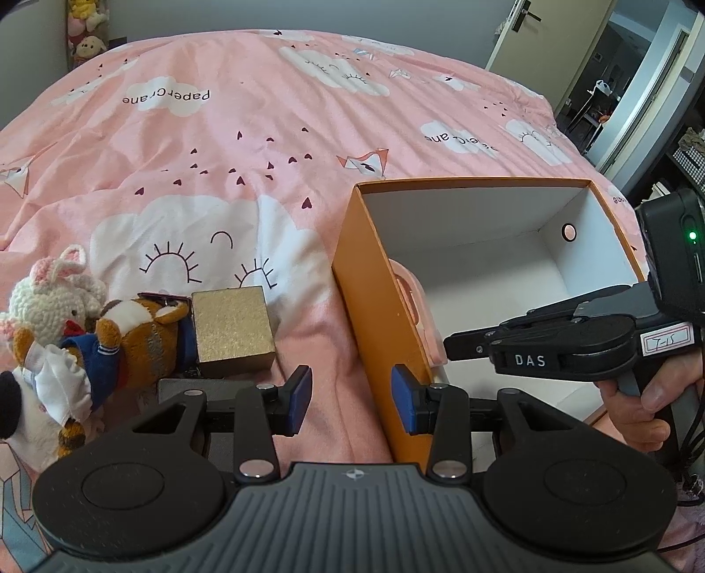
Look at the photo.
Operator: Give me the range from the camera to the point at (573, 53).
Robot: 142.4 centimeters
Operator: When you look at this photo, can you tell me which of the two, the point at (84, 238) or the point at (158, 146), is positioned farther away from the camera that took it?
Robot: The point at (158, 146)
Operator: What's the camera's distance to the point at (539, 346)?
Robot: 14.1 centimeters
Operator: In this picture, how far from the camera is the point at (552, 211)?
Robot: 34.1 centimeters
Operator: Distance from camera to the point at (295, 50) minus distance to the point at (388, 279): what is it?
Robot: 35.7 centimeters
